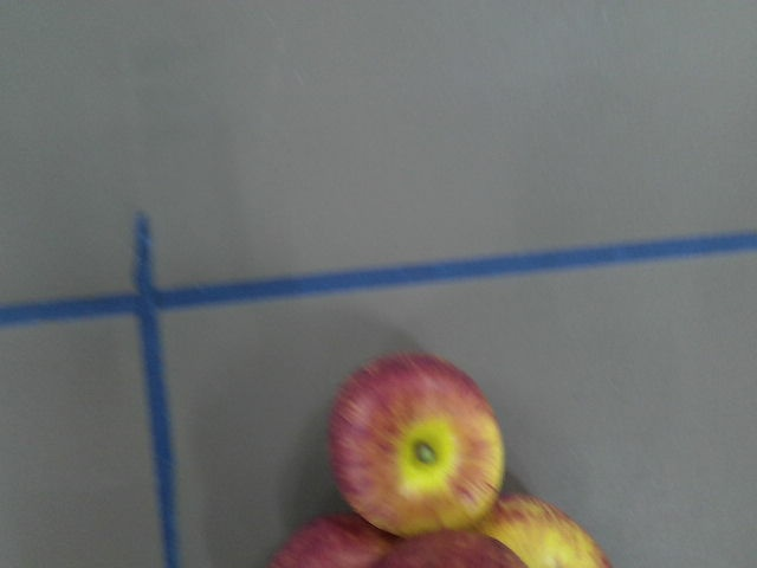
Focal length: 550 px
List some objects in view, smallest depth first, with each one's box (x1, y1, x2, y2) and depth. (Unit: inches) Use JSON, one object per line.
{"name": "red yellow apple", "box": [329, 353, 505, 536], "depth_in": 8.2}
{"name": "red yellow apple", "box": [475, 495, 610, 568], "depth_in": 8.5}
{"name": "red yellow apple", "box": [268, 514, 396, 568], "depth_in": 8.7}

